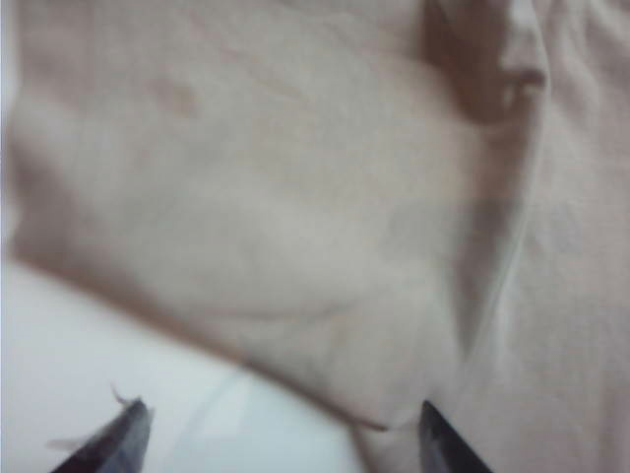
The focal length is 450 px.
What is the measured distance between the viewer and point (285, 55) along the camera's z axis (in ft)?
0.64

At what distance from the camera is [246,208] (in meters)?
0.18

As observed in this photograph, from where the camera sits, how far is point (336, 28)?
205mm

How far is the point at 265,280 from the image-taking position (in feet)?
0.59

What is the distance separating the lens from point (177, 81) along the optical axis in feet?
0.59

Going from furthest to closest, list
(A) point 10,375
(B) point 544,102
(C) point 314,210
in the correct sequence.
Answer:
(B) point 544,102, (C) point 314,210, (A) point 10,375

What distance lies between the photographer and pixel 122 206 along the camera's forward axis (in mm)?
168

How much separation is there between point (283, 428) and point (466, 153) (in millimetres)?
149

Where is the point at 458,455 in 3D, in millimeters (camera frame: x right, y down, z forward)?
(24, 38, 79)

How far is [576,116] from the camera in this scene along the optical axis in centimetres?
24.0

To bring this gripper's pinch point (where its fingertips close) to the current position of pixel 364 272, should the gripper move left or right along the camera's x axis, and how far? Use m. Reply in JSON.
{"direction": "right", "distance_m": 0.027}

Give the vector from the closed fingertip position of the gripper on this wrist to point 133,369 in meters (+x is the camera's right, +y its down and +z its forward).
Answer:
(-0.059, 0.009, 0.067)

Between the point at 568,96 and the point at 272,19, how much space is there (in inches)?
6.33

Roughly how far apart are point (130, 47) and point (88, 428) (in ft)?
0.47

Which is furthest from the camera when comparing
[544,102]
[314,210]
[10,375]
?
[544,102]

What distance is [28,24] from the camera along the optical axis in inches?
6.52

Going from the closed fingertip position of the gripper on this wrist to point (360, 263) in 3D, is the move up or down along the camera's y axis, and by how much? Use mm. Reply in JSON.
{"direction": "up", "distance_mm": 27}

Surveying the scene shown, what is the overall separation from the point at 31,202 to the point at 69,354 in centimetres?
5.5

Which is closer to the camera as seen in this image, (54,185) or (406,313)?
(54,185)

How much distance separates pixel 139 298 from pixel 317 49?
12.9 cm

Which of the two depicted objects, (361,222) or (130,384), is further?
(361,222)

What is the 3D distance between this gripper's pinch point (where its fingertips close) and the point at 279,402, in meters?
0.09

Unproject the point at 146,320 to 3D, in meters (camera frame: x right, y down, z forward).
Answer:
(-0.065, 0.031, 0.165)

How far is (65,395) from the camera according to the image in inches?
6.09

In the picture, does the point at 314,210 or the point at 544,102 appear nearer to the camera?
the point at 314,210

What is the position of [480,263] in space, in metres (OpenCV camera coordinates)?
(0.073, 0.012, 0.208)

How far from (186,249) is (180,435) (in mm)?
68
